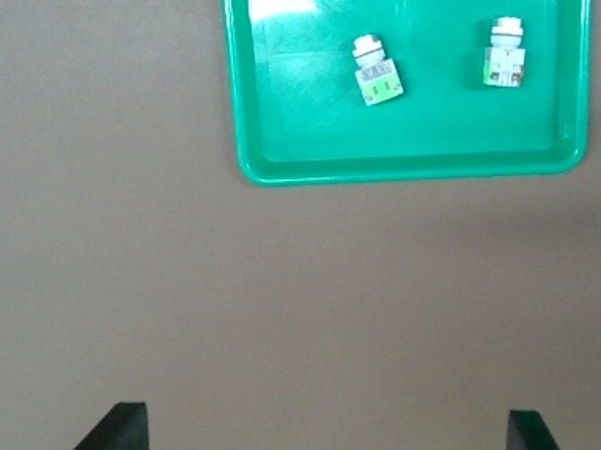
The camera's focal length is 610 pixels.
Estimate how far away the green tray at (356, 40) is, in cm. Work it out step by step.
Physical span ≈ 33.3 cm
Endpoints: (228, 47), (588, 30)
Span in pixels = √((588 - 228)² + (47 - 30)²) = 360 px
Depth = focal length · physical span / span in pixels = 610 · 33.3 / 360 = 56.4 cm
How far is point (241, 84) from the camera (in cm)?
58.0
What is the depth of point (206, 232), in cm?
63.7
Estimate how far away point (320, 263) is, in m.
0.644
